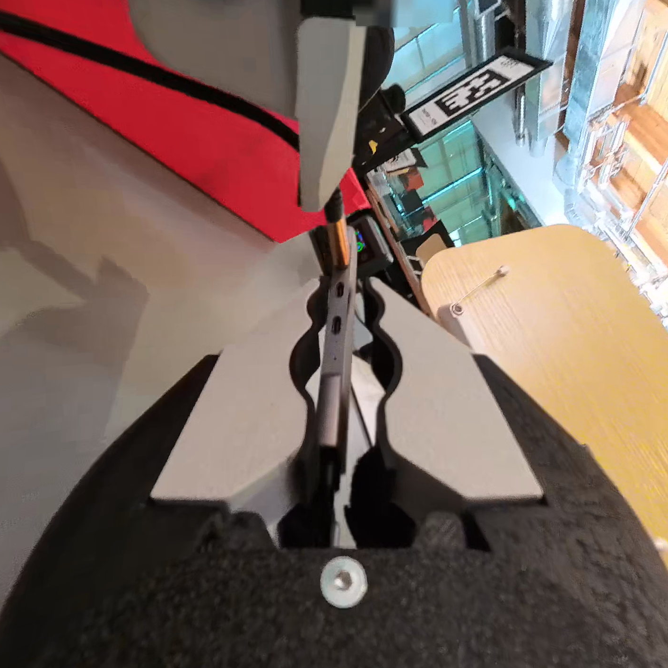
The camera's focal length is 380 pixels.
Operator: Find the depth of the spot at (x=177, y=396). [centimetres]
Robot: 8.5 cm or so.
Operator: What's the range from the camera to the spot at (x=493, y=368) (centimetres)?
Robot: That's 8.9 cm.
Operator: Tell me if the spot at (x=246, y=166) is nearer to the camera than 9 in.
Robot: no
